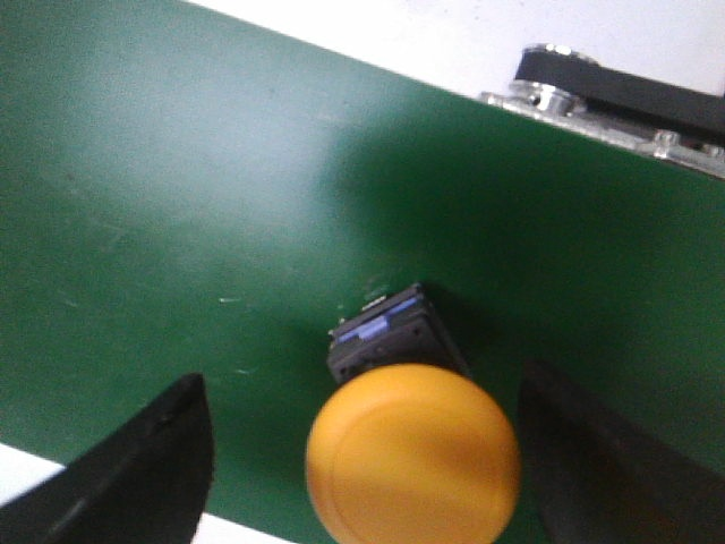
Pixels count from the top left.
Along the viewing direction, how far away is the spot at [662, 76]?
0.221 metres

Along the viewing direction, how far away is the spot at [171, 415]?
0.094 metres

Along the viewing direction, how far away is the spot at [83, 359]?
0.176 metres

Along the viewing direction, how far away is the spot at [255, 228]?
0.168 metres

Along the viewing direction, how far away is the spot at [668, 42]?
0.220 metres

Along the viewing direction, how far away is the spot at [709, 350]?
0.168 metres

